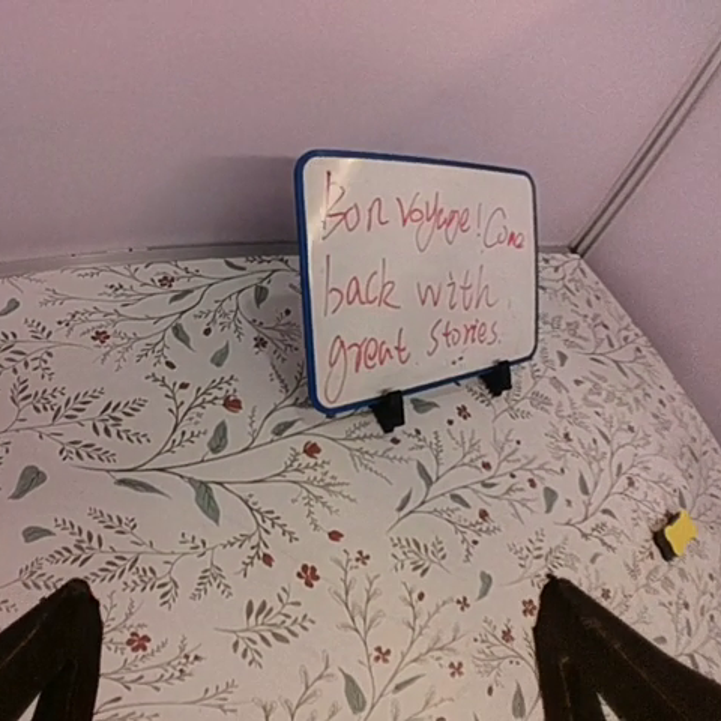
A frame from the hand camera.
(1) How far should you strafe to line up with the whiteboard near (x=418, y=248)? (in cm) No need to be exact.
Solution: right by 9
(2) Estimate the distance between the camera and the whiteboard. (in cm) No need to be exact. Leave out the unit.
Solution: 44
